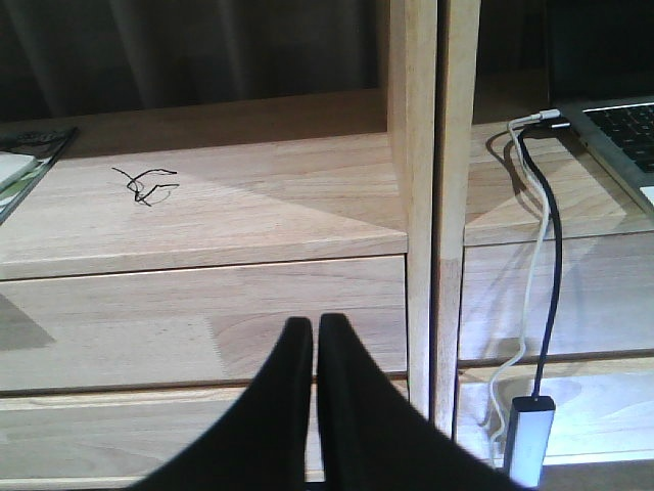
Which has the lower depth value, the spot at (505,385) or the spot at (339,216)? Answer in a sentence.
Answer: In the depth comparison of the spot at (505,385) and the spot at (339,216), the closer one is the spot at (339,216).
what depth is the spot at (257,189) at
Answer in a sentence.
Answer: The estimated depth of the spot at (257,189) from the camera is 44.7 centimetres.
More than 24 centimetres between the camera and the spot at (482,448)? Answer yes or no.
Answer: Yes.
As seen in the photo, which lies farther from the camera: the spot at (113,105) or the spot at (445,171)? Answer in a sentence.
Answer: Between the spot at (113,105) and the spot at (445,171), the more distant from the lens is the spot at (113,105).
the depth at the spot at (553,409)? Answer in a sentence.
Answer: In this image, the depth of the spot at (553,409) is roughly 44.5 centimetres.
